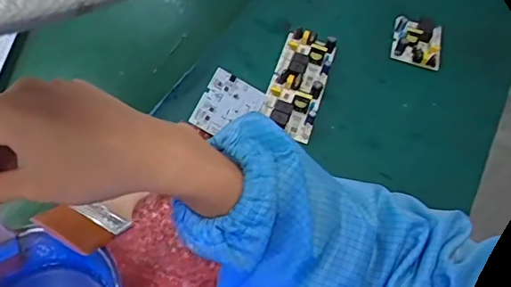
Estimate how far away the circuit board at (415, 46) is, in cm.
65.8
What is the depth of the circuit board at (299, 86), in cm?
59.9
